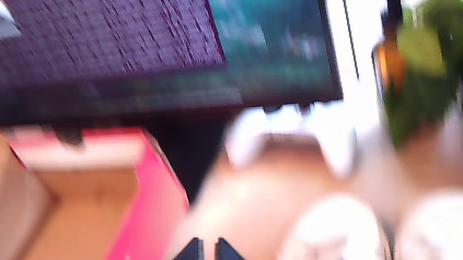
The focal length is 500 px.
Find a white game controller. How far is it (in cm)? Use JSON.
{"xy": [326, 123], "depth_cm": 54.2}
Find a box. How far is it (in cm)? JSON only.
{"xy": [48, 233], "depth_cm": 63.3}
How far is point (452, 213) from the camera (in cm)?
45.1
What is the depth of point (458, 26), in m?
0.400
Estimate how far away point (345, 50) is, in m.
0.470
